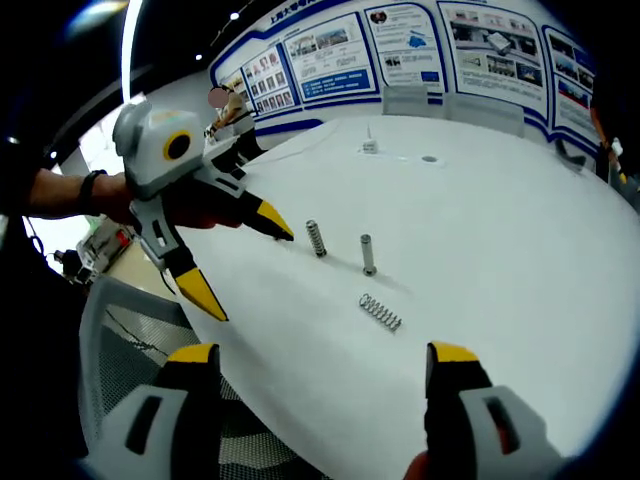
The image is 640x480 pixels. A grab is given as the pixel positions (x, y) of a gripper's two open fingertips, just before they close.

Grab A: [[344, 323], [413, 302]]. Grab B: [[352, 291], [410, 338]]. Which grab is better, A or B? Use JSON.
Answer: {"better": "B", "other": "slips"}

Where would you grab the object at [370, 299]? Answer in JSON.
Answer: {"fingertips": [[355, 295], [408, 330]]}

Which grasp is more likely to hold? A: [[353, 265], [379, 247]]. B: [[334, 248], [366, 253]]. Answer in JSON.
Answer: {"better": "A", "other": "finger_hits_object"}

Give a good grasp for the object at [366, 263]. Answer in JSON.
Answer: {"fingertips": [[354, 253], [382, 261]]}

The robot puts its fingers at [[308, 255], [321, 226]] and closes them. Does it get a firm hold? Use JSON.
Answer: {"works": true}

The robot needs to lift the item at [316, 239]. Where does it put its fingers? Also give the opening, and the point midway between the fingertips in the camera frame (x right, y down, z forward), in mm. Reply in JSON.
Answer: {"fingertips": [[297, 246], [335, 234]], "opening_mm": 55, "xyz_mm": [-10, -10, 286]}

